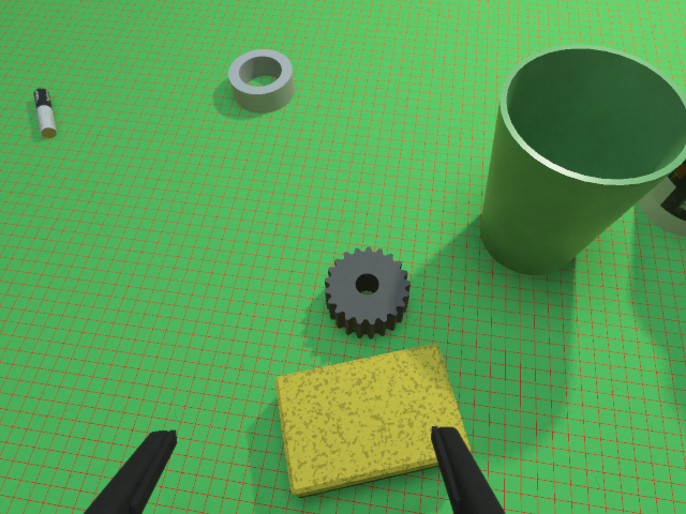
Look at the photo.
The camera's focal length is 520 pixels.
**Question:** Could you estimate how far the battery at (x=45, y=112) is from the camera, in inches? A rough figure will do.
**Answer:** About 15 in

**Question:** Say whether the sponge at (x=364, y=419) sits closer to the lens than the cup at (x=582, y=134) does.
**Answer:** Yes

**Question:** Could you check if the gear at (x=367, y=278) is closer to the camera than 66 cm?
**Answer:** Yes

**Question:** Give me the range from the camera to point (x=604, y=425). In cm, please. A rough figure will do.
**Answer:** About 28 cm

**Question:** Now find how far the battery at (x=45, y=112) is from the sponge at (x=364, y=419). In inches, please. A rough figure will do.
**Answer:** About 13 in

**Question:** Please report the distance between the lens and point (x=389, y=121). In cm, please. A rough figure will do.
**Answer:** About 38 cm

